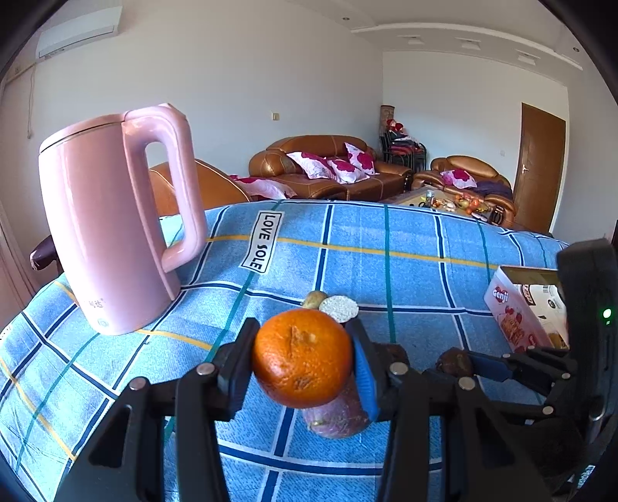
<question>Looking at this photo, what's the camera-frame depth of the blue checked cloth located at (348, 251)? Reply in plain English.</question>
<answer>The blue checked cloth located at (348, 251) sits about 28.0cm away.</answer>
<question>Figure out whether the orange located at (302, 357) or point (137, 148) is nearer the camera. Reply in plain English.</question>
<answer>The orange located at (302, 357), by the look of it.</answer>
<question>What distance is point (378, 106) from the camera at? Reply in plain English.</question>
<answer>That's 338.7cm.</answer>
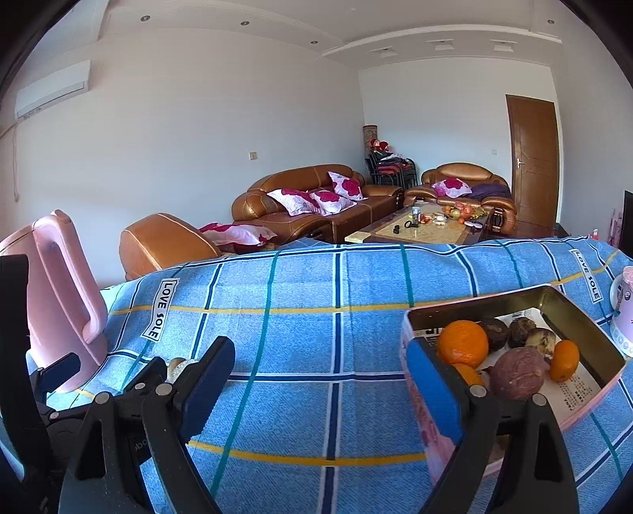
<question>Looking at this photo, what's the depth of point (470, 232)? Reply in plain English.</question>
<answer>Point (470, 232) sits about 136.0cm away.</answer>
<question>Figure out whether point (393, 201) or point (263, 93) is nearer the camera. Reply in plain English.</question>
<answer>Point (263, 93), by the look of it.</answer>
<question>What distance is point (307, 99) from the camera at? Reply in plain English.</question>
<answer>That's 273.4cm.</answer>
